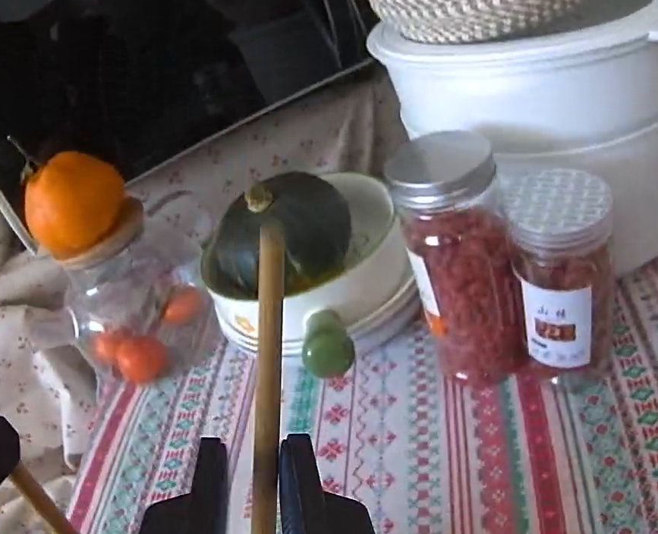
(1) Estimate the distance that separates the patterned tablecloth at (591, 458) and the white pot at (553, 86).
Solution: 20.3 cm
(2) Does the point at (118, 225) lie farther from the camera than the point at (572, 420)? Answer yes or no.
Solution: yes
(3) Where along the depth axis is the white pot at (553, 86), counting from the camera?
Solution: 27.9 cm
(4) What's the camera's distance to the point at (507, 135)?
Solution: 30.8 cm
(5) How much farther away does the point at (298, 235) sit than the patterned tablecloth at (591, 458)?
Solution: 10.1 cm
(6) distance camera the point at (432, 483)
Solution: 29.6 cm
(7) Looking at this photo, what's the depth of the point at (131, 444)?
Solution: 38.8 cm
